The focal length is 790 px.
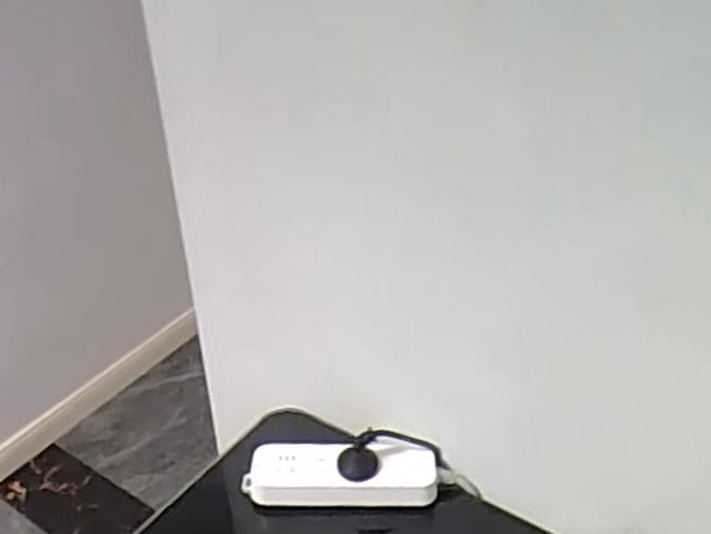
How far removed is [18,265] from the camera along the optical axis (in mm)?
1612

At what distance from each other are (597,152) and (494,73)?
11.5 cm

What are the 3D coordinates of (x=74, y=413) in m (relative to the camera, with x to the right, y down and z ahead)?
(-0.697, 0.361, 1.966)

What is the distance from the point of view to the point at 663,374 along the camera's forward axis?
1.830ft

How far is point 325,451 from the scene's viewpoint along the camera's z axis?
0.77 metres

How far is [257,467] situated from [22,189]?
2.927ft

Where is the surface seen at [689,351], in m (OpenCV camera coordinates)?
(0.224, 0.056, 0.531)

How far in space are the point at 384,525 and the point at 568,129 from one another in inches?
19.54

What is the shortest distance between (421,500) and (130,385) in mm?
1395

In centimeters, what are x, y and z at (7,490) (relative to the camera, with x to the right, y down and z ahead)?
(-84.2, 54.1, 192.5)

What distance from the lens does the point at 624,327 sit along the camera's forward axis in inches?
20.93

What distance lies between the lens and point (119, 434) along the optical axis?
196.3cm

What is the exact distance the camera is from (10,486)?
1.92 meters

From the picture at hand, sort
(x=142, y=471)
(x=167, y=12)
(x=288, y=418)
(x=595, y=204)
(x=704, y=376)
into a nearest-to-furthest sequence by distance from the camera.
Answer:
(x=595, y=204) < (x=704, y=376) < (x=167, y=12) < (x=288, y=418) < (x=142, y=471)

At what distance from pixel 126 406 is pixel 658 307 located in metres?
1.69

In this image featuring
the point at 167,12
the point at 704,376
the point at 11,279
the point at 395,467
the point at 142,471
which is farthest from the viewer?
the point at 142,471

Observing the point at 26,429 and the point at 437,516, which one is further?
the point at 26,429

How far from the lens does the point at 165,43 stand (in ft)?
2.29

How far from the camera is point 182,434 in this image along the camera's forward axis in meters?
1.94

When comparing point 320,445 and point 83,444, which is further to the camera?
point 83,444

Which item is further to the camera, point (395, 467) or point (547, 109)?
point (395, 467)

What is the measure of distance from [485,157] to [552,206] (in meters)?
0.07

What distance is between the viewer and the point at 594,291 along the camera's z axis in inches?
19.84
